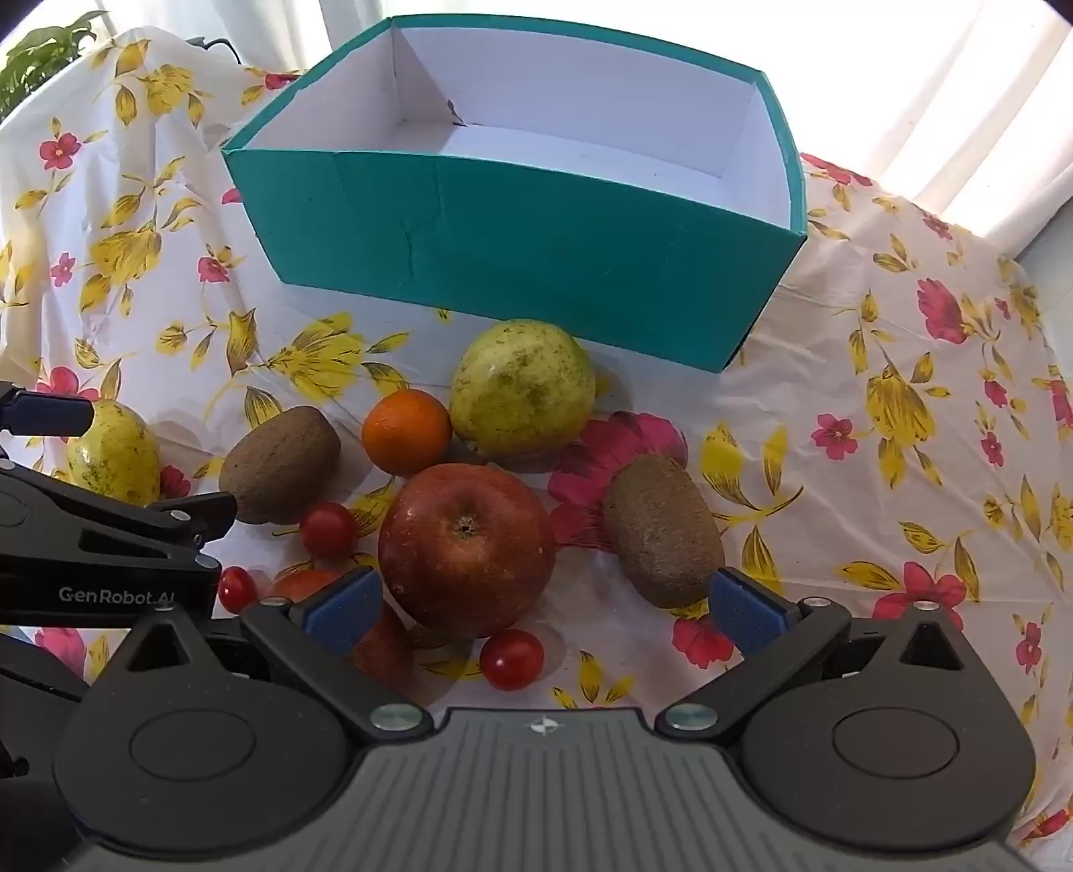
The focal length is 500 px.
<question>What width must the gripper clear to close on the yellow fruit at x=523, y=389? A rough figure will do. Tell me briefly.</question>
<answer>Best guess: 6 centimeters.</answer>
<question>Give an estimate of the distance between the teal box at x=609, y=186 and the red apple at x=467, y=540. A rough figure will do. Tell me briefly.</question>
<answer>About 14 centimeters, straight-line.</answer>
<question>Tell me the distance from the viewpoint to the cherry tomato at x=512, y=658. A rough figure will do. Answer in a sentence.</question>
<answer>The depth is 19 centimeters.</answer>
